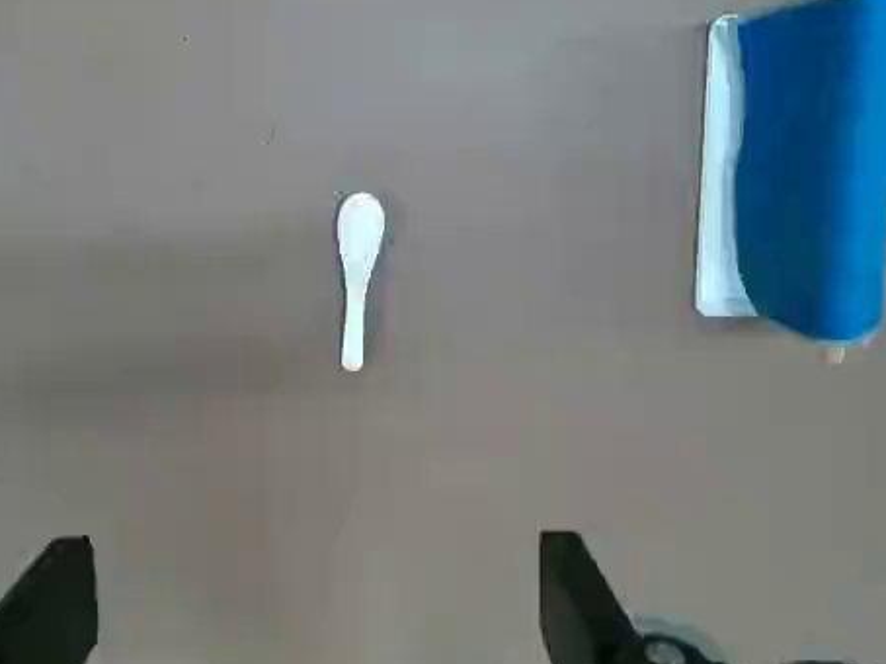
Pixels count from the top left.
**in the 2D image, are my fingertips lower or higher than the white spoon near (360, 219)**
lower

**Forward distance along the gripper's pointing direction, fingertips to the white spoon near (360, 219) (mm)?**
445

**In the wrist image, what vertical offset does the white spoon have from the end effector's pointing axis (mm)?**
up 45

